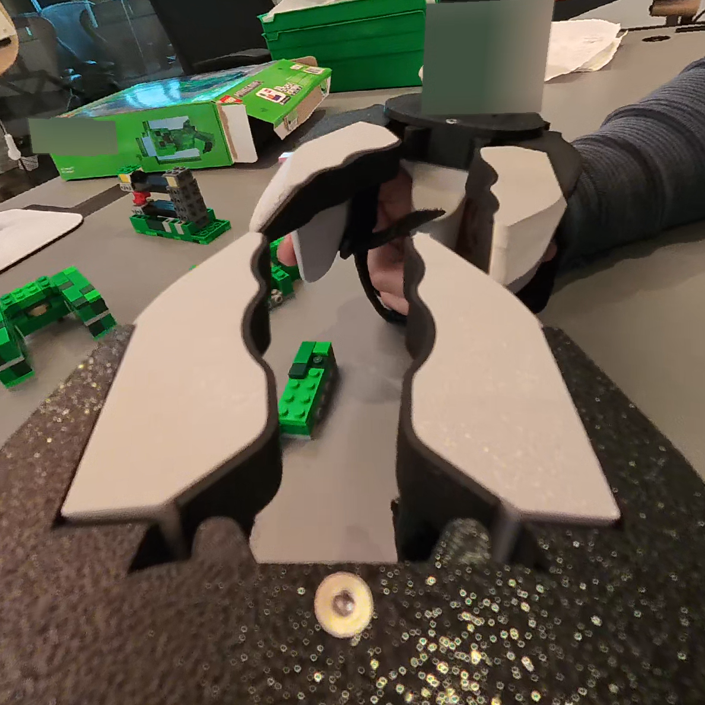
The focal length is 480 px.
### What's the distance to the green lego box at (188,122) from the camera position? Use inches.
19.6 in from the camera.

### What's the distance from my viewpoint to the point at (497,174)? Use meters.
The point at (497,174) sits about 0.159 m away.

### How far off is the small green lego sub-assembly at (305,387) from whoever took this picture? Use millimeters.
231 mm, roughly.

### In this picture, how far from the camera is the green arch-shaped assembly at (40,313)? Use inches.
12.5 in from the camera.

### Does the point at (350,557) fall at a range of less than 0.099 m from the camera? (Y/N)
N

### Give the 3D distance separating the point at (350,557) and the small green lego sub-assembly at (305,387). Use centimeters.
Around 7.6 cm, point to point.

